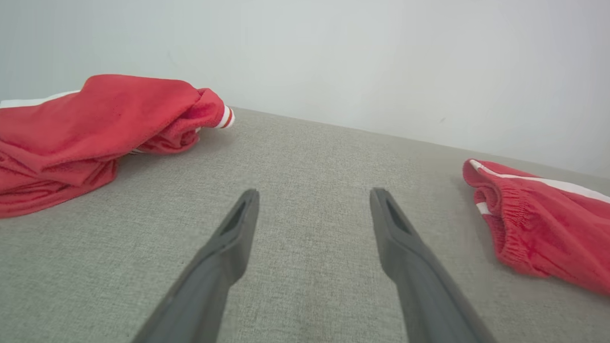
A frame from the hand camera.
Could you check which is nearer to the camera, the spot at (x=221, y=154) or the spot at (x=458, y=268)? The spot at (x=458, y=268)
Could you check which is nearer to the camera, the spot at (x=157, y=45) or the spot at (x=342, y=162)? The spot at (x=342, y=162)
Could you check which is nearer to the camera, the spot at (x=449, y=197) or the spot at (x=255, y=293)? The spot at (x=255, y=293)
Estimate the camera's range to the spot at (x=91, y=311). 16.1 centimeters
How far off is the spot at (x=458, y=268) from the spot at (x=449, y=197)? 9.9 centimeters
